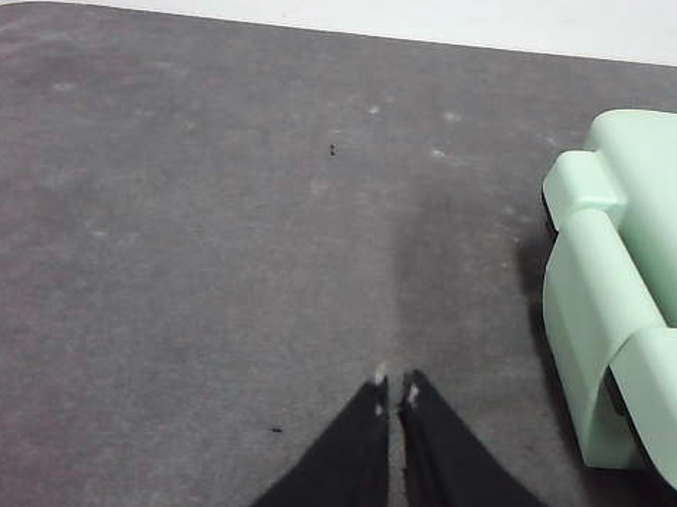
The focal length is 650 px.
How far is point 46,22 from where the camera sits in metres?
0.633

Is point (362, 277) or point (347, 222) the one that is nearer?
point (362, 277)

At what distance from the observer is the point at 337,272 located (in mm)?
340

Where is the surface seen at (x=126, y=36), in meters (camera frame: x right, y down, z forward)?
(-0.192, -0.198, 0.614)

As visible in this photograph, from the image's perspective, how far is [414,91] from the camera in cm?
55.6

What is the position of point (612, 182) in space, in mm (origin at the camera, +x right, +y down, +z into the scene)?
(120, -31, 276)

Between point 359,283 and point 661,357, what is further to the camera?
point 359,283

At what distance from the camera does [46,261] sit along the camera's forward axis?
335 millimetres

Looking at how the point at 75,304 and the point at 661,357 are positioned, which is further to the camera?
the point at 75,304

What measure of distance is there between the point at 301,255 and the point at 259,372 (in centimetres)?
8.6

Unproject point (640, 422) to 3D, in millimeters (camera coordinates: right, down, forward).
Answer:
(90, 51, 190)

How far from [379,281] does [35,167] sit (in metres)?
0.222

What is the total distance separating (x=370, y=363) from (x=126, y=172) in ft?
0.694

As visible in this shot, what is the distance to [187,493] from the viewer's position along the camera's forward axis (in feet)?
0.767

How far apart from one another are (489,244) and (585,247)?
121mm

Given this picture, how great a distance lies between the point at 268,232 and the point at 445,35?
0.405 m

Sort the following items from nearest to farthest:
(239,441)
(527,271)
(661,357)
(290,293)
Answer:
(661,357) → (239,441) → (290,293) → (527,271)

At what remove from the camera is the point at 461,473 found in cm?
8.3

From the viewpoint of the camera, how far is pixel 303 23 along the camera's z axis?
0.676 metres

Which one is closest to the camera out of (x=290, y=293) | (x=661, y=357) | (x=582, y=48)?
(x=661, y=357)

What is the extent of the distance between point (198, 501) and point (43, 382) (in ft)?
0.282

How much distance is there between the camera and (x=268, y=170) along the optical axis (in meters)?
0.424

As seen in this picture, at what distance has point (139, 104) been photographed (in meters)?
0.492
